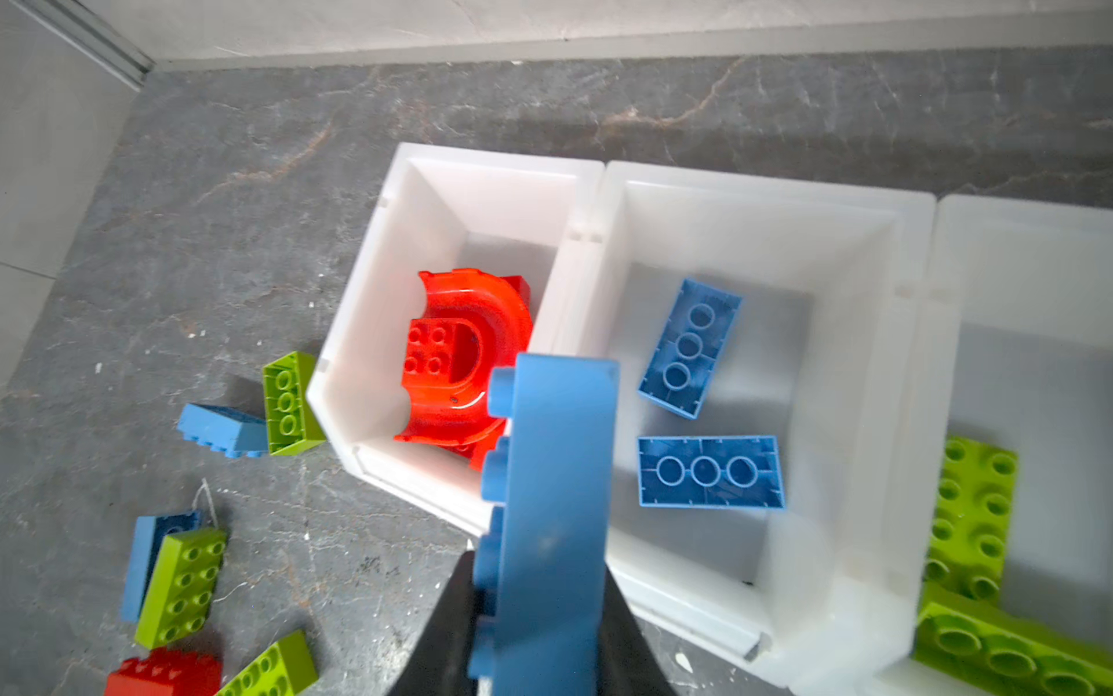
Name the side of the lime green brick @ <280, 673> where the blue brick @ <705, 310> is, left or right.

right

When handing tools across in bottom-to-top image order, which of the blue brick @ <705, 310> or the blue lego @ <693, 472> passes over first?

the blue lego

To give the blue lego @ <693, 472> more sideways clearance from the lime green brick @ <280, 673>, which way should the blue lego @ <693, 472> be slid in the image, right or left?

right

